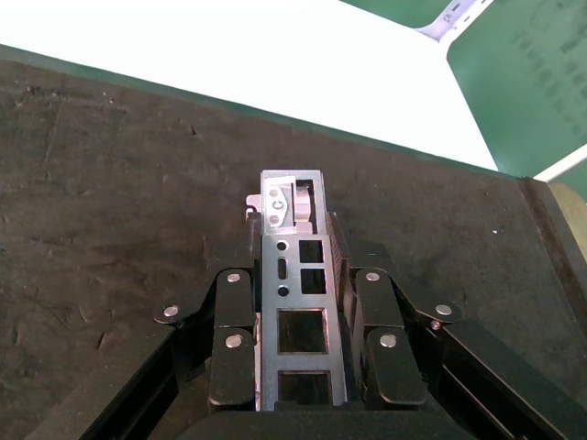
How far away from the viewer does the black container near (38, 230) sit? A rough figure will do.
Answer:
139 mm
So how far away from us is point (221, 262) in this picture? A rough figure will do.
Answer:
129 mm
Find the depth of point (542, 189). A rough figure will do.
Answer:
301 mm
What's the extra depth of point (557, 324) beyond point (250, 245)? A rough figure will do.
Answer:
103 mm
